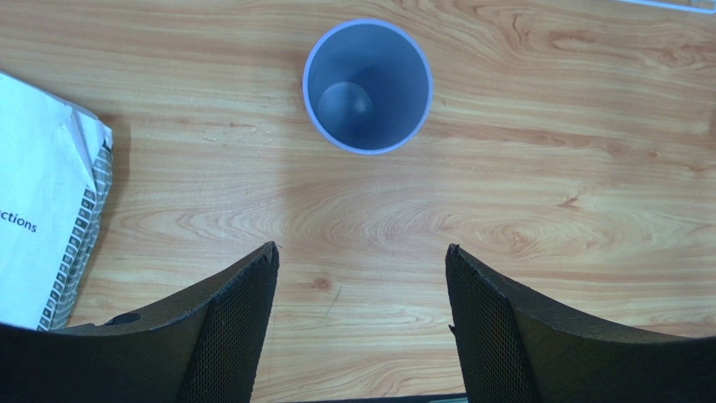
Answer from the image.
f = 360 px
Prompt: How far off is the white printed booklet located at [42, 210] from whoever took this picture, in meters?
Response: approx. 0.266 m

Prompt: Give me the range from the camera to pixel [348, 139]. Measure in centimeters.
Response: approx. 31.7 cm

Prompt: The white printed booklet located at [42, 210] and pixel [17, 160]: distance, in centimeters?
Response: approx. 3.9 cm

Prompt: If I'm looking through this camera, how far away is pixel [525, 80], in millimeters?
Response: approx. 347 mm

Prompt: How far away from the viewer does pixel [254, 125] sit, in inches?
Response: approx. 12.0 in

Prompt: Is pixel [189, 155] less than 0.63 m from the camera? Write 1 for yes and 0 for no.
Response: 1

